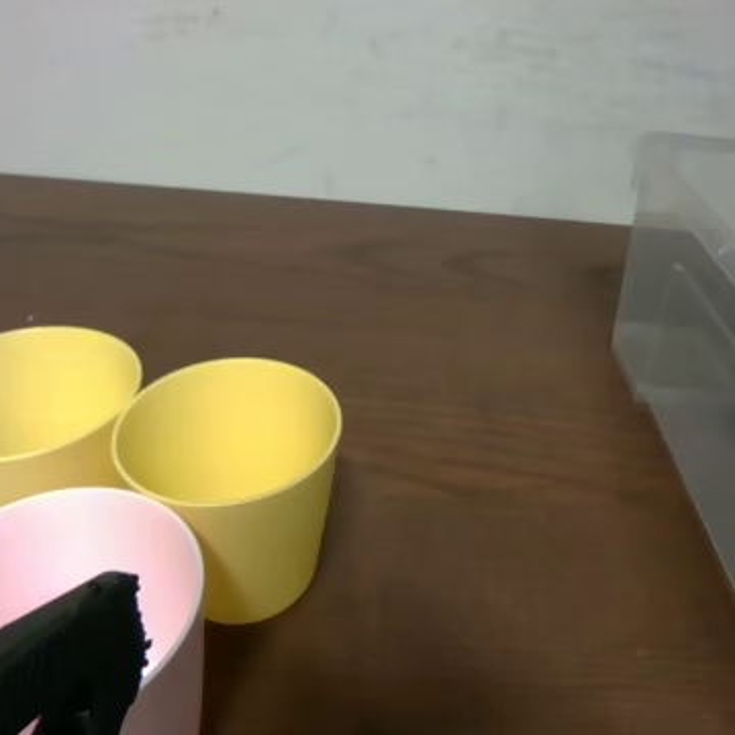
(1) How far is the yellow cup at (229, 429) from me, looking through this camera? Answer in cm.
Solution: It's roughly 27.4 cm from the lens.
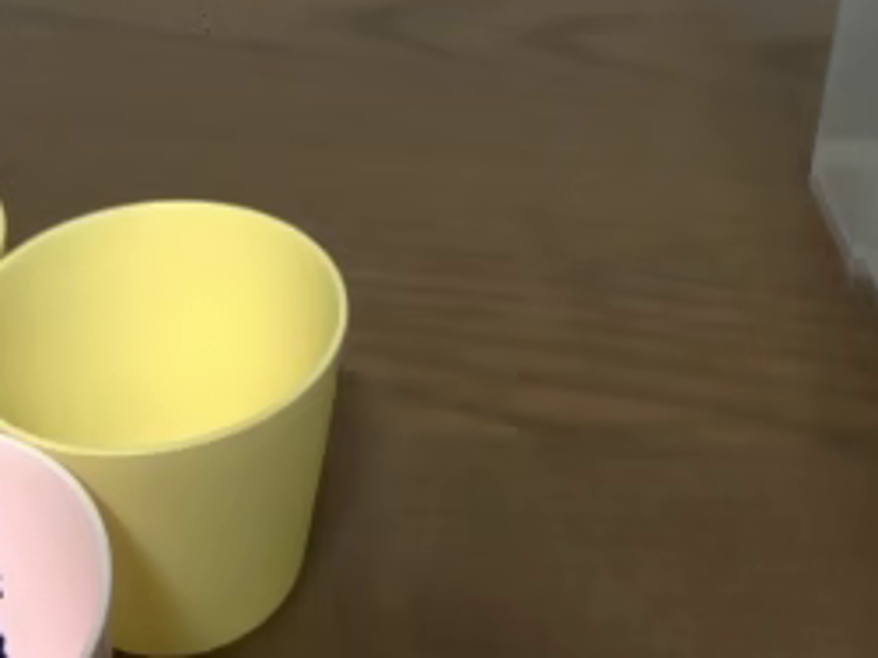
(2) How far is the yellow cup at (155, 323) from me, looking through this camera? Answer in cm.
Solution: It's roughly 27.4 cm from the lens.
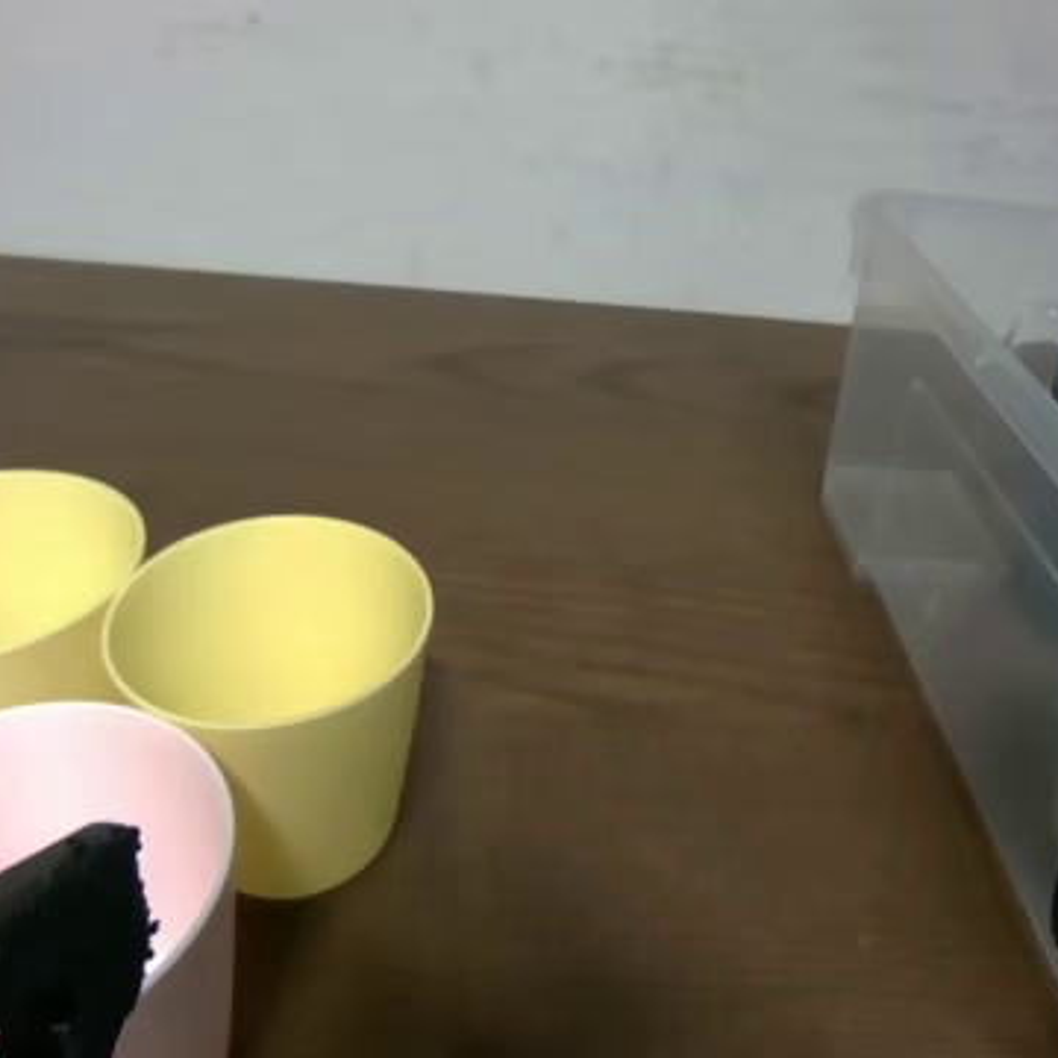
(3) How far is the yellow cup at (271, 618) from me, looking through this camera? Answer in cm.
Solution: It's roughly 27.4 cm from the lens.
